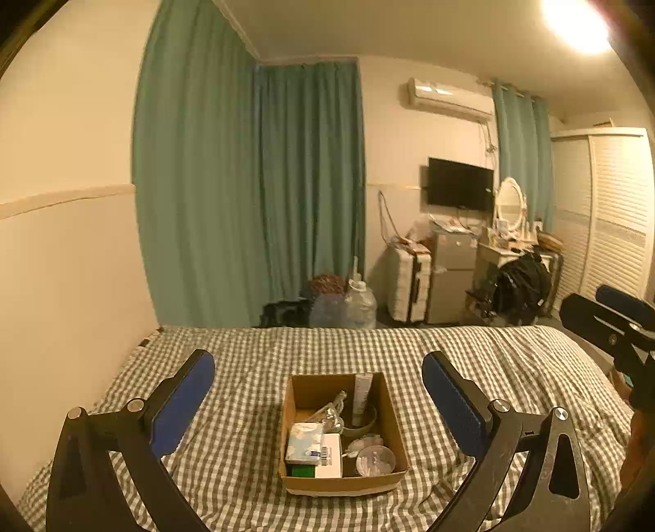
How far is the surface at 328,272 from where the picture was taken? about 2.49 metres
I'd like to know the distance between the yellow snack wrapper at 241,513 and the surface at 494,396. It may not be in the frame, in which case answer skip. skip
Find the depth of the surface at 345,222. about 2.29 metres
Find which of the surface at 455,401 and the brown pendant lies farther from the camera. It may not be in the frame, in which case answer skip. skip
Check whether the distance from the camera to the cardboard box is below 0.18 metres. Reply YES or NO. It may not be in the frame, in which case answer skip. NO
